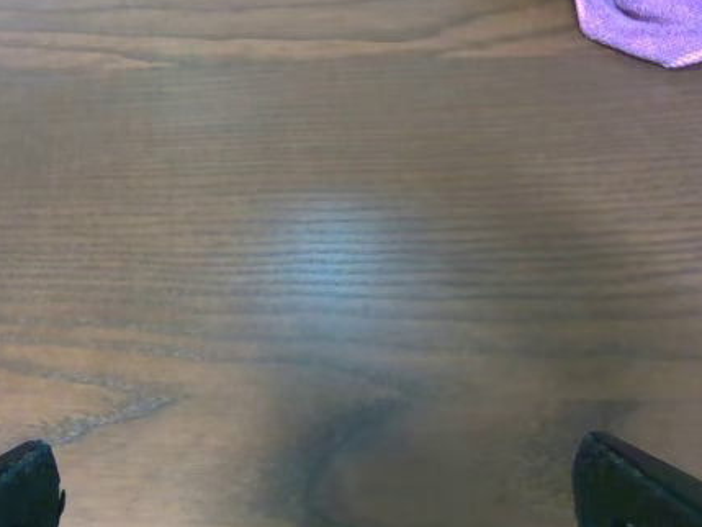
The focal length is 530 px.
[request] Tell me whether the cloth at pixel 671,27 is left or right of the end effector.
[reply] Right
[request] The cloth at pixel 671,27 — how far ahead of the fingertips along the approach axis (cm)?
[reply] About 20.7 cm
